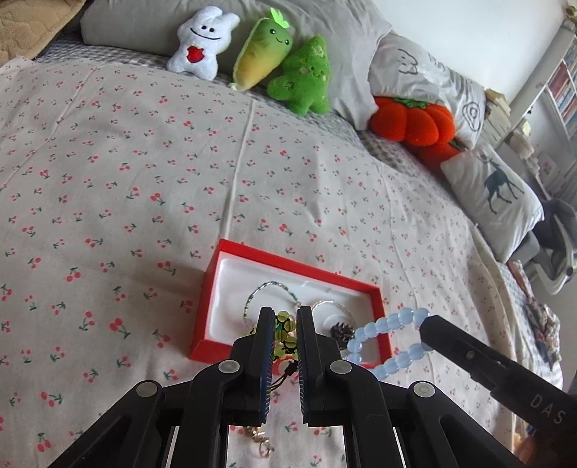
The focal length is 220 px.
### Camera distance of the point at (208, 303)?
approx. 184 millimetres

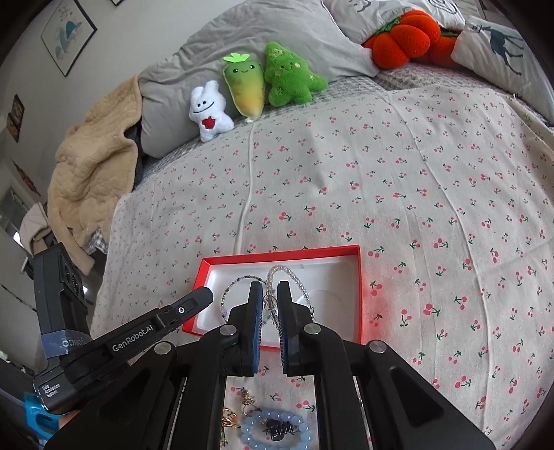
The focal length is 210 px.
### Camera distance of the point at (440, 258)?
approx. 173 millimetres

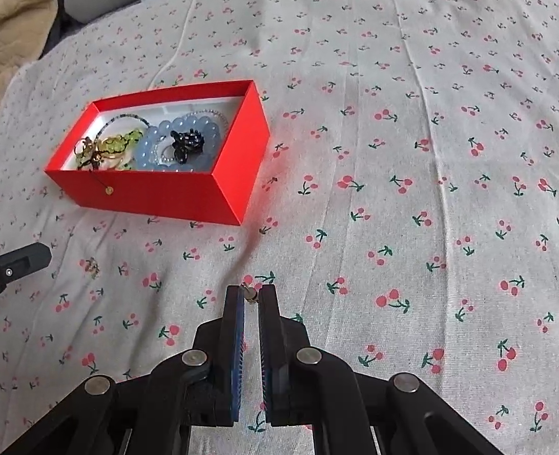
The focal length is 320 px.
### Camera distance of the point at (327, 276)?
approx. 179 millimetres

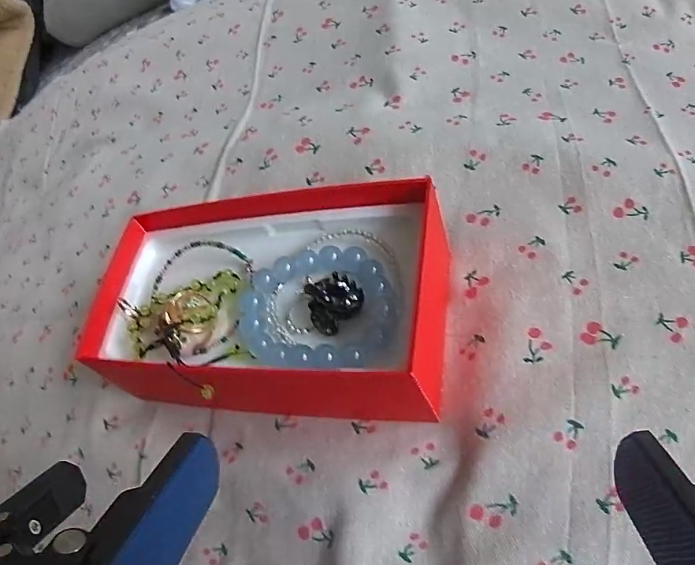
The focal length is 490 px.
### Camera distance of the point at (402, 403)?
approx. 188 millimetres

